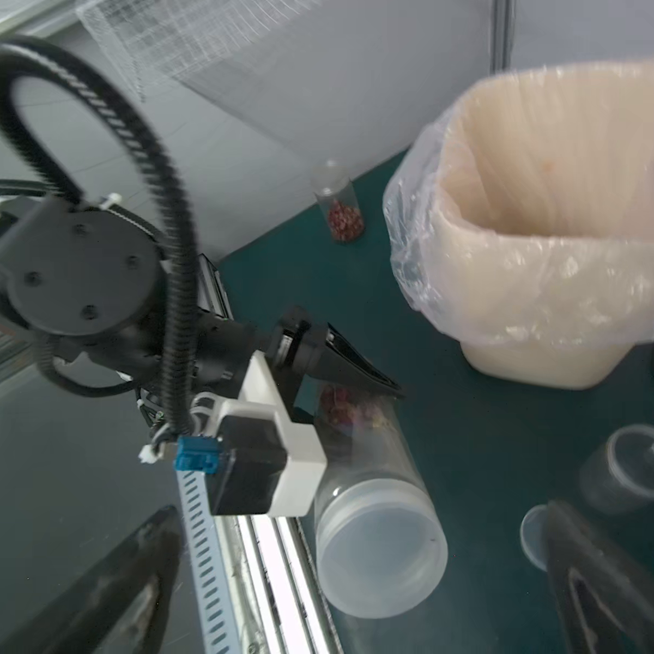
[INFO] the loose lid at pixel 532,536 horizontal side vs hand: Right
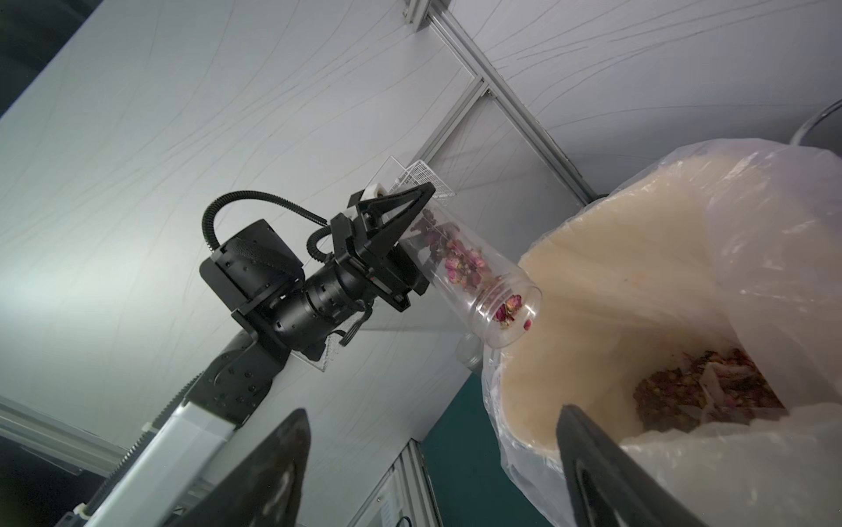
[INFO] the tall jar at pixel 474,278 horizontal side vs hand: Right
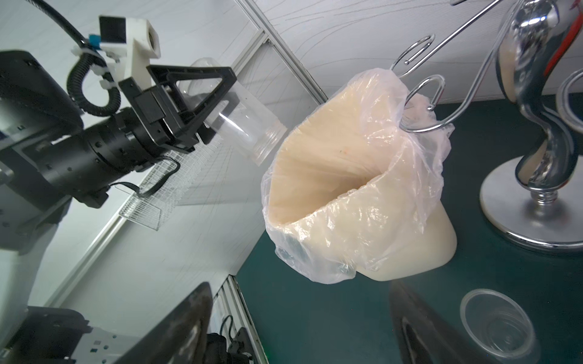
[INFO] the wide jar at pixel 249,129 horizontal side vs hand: Left
